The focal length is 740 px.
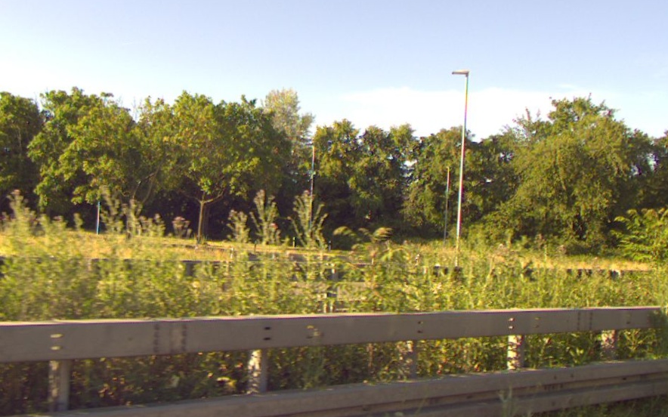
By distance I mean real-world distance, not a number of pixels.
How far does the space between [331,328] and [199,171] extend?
238ft

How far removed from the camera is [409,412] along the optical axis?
16.0ft

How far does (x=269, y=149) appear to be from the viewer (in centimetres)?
7052

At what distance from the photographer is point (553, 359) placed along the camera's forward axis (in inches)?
246

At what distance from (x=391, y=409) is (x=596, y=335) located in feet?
14.1

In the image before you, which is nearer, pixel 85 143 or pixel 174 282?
pixel 174 282

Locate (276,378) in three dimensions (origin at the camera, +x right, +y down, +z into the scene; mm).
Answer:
(-385, 1099, 4972)

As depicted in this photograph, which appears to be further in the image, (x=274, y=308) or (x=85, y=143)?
(x=85, y=143)

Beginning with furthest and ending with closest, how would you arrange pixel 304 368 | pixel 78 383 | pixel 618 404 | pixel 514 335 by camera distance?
pixel 618 404, pixel 514 335, pixel 304 368, pixel 78 383

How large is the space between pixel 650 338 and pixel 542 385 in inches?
77.5

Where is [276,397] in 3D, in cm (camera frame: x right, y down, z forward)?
(-32, 103, 417)

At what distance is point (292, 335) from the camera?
457cm

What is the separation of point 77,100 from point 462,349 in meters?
57.9

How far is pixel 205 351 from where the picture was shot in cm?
466

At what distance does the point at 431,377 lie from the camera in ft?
16.6

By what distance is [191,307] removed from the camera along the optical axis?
473cm

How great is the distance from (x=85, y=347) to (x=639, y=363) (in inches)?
199

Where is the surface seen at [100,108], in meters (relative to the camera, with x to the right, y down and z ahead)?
(-18.39, -7.71, 57.26)

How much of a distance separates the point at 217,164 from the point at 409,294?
65.3 metres

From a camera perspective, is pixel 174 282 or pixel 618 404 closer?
pixel 174 282

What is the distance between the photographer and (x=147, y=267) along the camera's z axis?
15.5 ft

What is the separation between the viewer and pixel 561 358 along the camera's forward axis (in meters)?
6.52

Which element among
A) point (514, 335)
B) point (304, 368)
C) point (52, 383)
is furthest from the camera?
point (514, 335)
